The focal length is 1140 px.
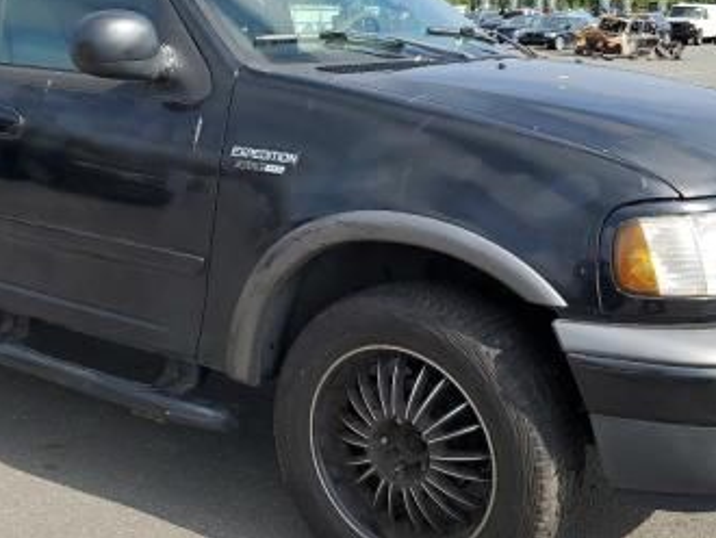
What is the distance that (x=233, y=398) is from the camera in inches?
186

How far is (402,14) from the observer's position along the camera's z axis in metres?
4.13

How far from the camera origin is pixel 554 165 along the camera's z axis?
112 inches

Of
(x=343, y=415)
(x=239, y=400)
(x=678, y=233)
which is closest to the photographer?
(x=678, y=233)

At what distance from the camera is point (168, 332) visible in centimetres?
351

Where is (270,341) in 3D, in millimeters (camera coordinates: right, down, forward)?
(-258, 212, 3351)

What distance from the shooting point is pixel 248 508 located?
3.75 metres

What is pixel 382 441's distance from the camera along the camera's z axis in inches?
126

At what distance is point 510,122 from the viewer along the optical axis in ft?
9.78

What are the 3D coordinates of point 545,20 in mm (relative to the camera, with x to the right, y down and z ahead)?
(7869, -10426, 47551)

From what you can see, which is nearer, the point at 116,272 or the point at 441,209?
the point at 441,209

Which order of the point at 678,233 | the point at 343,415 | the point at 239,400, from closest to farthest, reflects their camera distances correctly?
the point at 678,233
the point at 343,415
the point at 239,400

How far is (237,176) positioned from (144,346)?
68cm

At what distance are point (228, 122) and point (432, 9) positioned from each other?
1.35 meters

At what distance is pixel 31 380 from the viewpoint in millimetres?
4842

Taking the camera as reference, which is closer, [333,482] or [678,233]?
[678,233]

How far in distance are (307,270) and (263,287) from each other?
0.15 meters

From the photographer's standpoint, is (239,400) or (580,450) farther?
(239,400)

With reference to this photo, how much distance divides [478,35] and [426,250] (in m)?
1.47

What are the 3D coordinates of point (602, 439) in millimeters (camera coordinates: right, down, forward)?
(596, 414, 2850)

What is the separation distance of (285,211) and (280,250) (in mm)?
110

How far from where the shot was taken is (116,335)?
3.66m

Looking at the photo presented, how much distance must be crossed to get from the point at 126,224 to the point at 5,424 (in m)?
1.30
